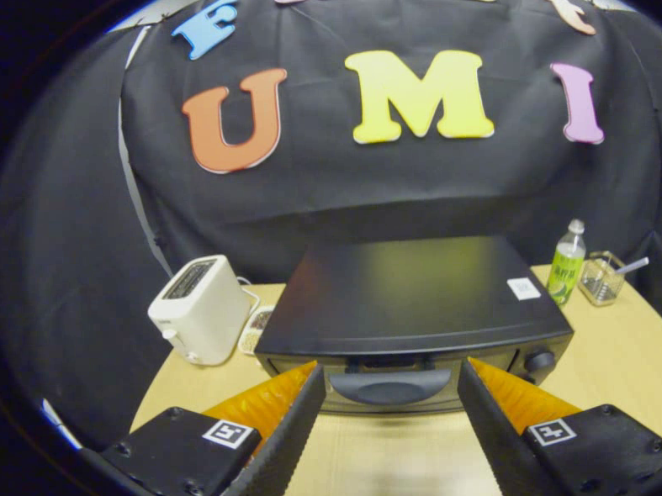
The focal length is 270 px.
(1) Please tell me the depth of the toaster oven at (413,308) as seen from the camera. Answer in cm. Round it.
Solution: Estimated at 26 centimeters.
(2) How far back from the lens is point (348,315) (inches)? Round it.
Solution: Roughly 10 inches.
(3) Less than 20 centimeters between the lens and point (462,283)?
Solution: No.
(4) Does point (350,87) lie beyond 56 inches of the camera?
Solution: No.
